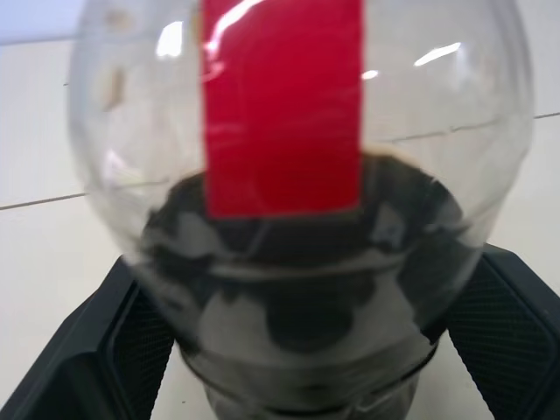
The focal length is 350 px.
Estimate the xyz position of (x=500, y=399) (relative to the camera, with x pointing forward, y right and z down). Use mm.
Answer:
(68, 44, 38)

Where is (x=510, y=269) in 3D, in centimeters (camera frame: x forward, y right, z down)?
(7.1, 4.8, 1.2)

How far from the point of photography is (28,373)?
58 millimetres

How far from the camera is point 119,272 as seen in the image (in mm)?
73

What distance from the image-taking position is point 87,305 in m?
0.064

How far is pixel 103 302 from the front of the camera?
0.213 feet

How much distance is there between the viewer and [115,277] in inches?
2.81

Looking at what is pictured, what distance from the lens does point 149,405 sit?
6.9cm

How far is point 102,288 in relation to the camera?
68 mm

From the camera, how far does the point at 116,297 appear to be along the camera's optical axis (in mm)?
66

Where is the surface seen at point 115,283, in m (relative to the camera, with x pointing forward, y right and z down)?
(0.070, -0.034, 0.015)

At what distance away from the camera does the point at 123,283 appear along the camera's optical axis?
0.230 feet
